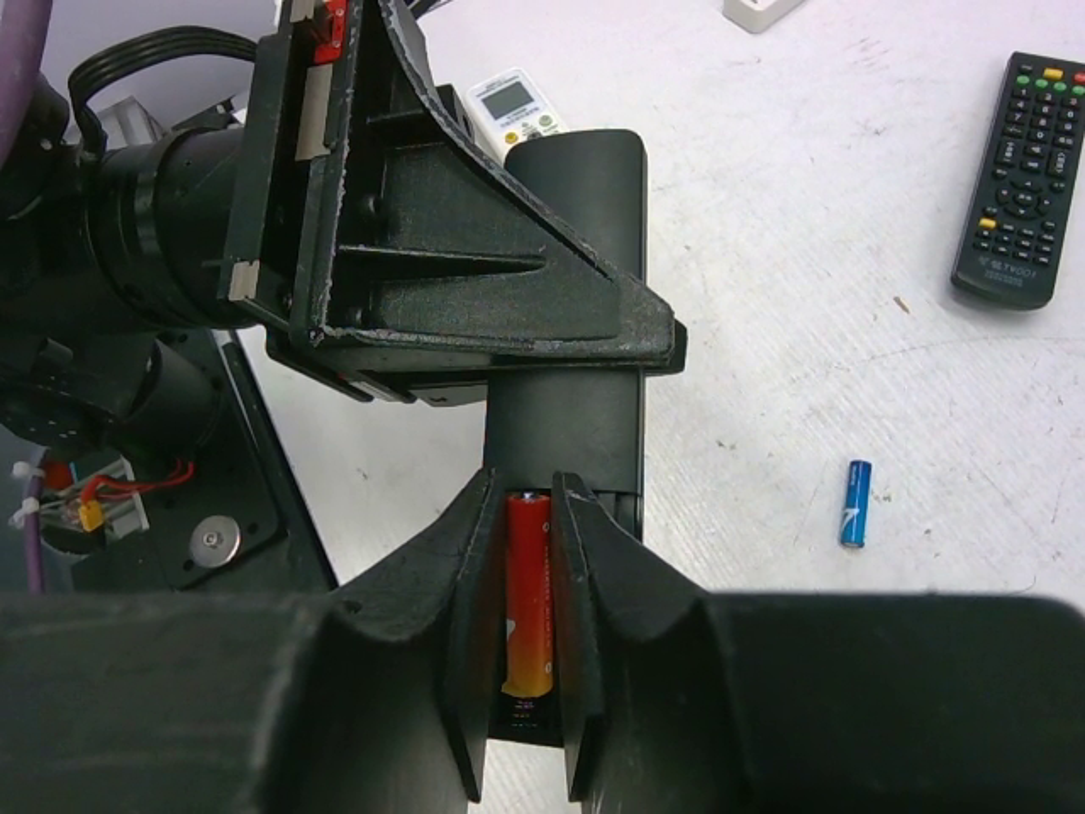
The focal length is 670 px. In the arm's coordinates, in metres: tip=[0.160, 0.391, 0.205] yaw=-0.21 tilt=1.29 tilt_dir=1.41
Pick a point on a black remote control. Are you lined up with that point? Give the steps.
Black remote control: at (1019, 216)
Where the gripper would land if lowered straight down: (528, 493)
Error right in the picture ≈ 0.238 m
Error up in the picture ≈ 0.197 m
Picture right, in the arm's axes = (cos(yaw), sin(yaw)) = (cos(-0.21), sin(-0.21)) = (0.978, -0.208)
Picture up, in the arm's axes = (-sin(yaw), cos(yaw)) = (0.208, 0.978)
Move = error right × picture right + error up × picture up = 0.238 × (0.978, -0.208) + 0.197 × (0.208, 0.978) = (0.274, 0.143) m
Target = tip + move = (0.160, 0.391) + (0.274, 0.143) = (0.434, 0.534) m
Length of the move = √(0.274² + 0.143²) = 0.309 m
Lined up (within 0.02 m)? 0.309 ≥ 0.02, so no
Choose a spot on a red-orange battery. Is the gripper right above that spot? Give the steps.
Red-orange battery: at (529, 606)
Where the gripper would land if lowered straight down: (528, 493)
Error right in the picture ≈ 0.001 m
Error up in the picture ≈ -0.024 m
Picture right, in the arm's axes = (cos(yaw), sin(yaw)) = (cos(-0.21), sin(-0.21)) = (0.978, -0.208)
Picture up, in the arm's axes = (-sin(yaw), cos(yaw)) = (0.208, 0.978)
Move = error right × picture right + error up × picture up = 0.001 × (0.978, -0.208) + (-0.024) × (0.208, 0.978) = (-0.004, -0.024) m
Target = tip + move = (0.160, 0.391) + (-0.004, -0.024) = (0.156, 0.367) m
Length of the move = √((-0.004)² + (-0.024)²) = 0.024 m
Lined up (within 0.02 m)? 0.024 ≥ 0.02, so no
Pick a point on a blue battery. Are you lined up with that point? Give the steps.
Blue battery: at (853, 529)
Where the gripper would land if lowered straight down: (528, 493)
Error right in the picture ≈ 0.128 m
Error up in the picture ≈ 0.032 m (measured in the arm's xy plane; from this camera angle, the point appears below the landing spot)
Picture right, in the arm's axes = (cos(yaw), sin(yaw)) = (cos(-0.21), sin(-0.21)) = (0.978, -0.208)
Picture up, in the arm's axes = (-sin(yaw), cos(yaw)) = (0.208, 0.978)
Move = error right × picture right + error up × picture up = 0.128 × (0.978, -0.208) + 0.032 × (0.208, 0.978) = (0.132, 0.005) m
Target = tip + move = (0.160, 0.391) + (0.132, 0.005) = (0.292, 0.396) m
Length of the move = √(0.132² + 0.005²) = 0.132 m
Lined up (within 0.02 m)? 0.132 ≥ 0.02, so no
